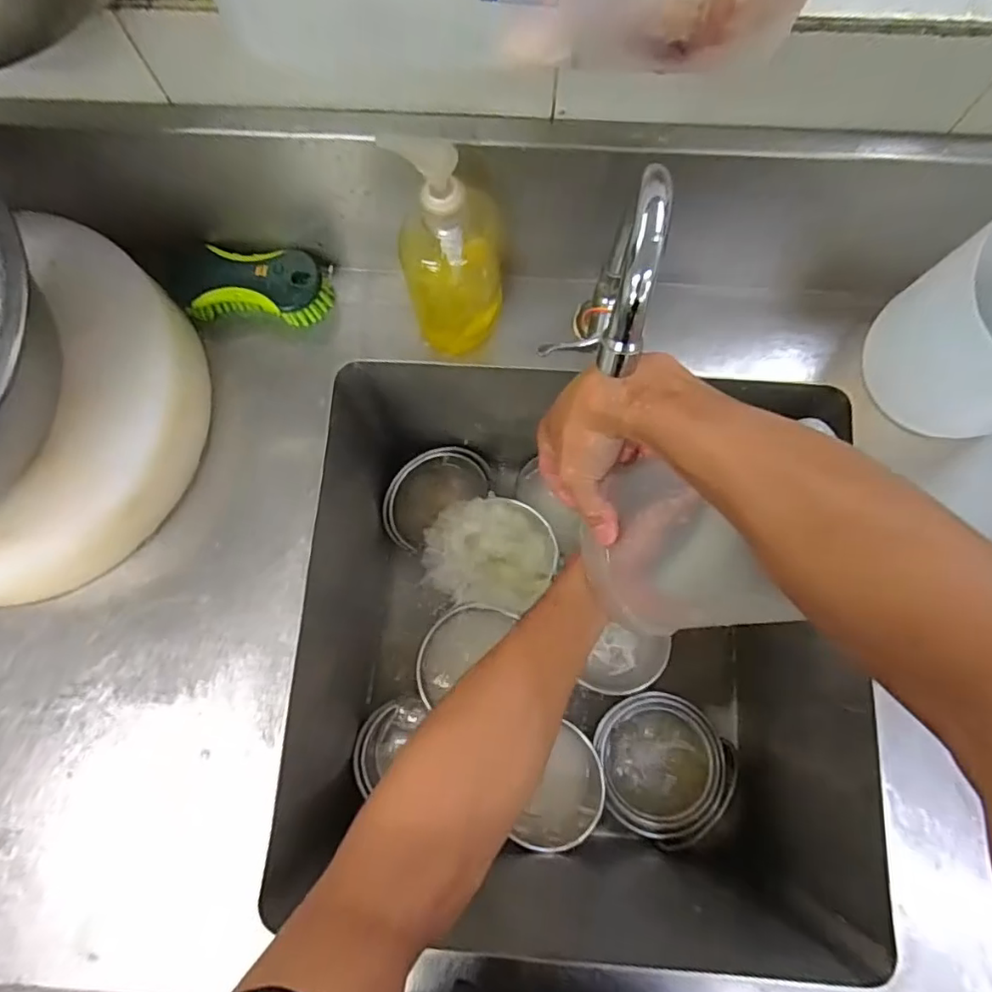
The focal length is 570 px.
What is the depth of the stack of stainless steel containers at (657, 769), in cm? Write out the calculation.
Opposite edges: (665, 693), (665, 848)
Actual size ≈ 20.1 cm
Size in the image = 848 - 693 = 155 px
Depth = focal length · actual size / size in the image = 570 · 20.1 / 155 = 73.9 cm
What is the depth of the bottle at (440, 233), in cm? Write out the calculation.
Opposite edges: (430, 138), (473, 353)
Actual size ≈ 18.7 cm
Size in the image = √((473 - 430)² + (353 - 138)²) = 219 px
Depth = focal length · actual size / size in the image = 570 · 18.7 / 219 = 48.7 cm
